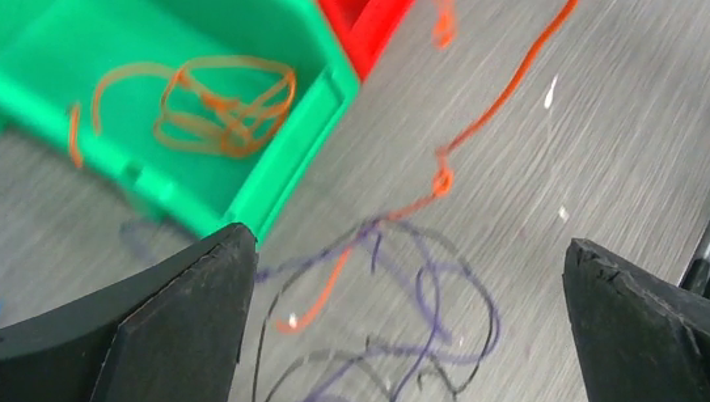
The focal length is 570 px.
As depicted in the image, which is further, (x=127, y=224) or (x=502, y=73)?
(x=502, y=73)

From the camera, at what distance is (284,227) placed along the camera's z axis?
0.325 metres

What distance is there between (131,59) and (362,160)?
0.142 m

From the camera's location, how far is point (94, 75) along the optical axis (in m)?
0.325

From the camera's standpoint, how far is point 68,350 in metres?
0.076

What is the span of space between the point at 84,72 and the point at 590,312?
299mm

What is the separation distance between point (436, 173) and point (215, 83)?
0.467 feet

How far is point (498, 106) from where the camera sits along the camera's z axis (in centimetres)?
37.5

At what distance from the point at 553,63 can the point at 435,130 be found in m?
0.113

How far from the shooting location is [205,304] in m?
0.119

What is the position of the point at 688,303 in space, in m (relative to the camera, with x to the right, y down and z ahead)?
(0.057, 0.017, 0.091)

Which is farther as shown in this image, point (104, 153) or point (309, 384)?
point (309, 384)

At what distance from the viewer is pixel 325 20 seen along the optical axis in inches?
11.29

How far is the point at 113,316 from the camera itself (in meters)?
0.092

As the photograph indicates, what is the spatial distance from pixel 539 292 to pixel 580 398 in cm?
6.7

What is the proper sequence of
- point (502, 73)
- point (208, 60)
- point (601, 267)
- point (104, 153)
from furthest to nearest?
point (502, 73) → point (208, 60) → point (104, 153) → point (601, 267)

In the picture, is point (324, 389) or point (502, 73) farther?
point (502, 73)

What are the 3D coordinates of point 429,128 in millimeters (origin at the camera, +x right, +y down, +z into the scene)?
(48, -46, 360)

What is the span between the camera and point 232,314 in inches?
5.33

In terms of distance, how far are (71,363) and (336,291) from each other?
24.8 centimetres

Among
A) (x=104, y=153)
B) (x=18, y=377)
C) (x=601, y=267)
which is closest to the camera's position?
(x=18, y=377)

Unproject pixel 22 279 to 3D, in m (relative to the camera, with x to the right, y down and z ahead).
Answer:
(-0.159, 0.037, 0.293)

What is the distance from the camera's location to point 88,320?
0.091 metres
